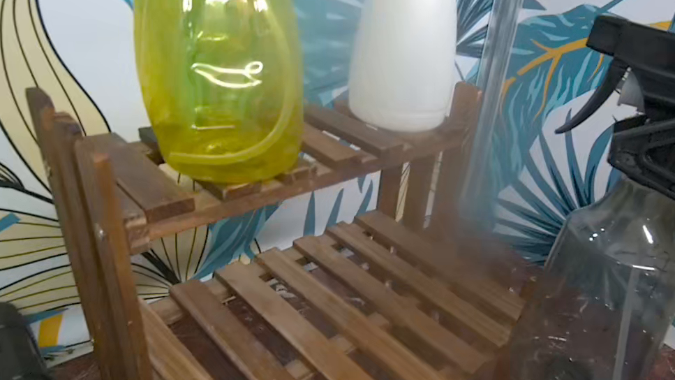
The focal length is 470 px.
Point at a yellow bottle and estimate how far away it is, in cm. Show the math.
Location: (217, 33)
Endpoints: (135, 17), (291, 4)
Span in pixels = √((291 − 135)² + (17 − 4)²) = 157 px
Physical span ≈ 7.4 cm
Distance from the camera = focal length × physical span / span in pixels = 470 × 7.4 / 157 = 22.2 cm
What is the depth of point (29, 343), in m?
0.411
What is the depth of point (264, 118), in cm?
24.7
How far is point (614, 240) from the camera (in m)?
0.246
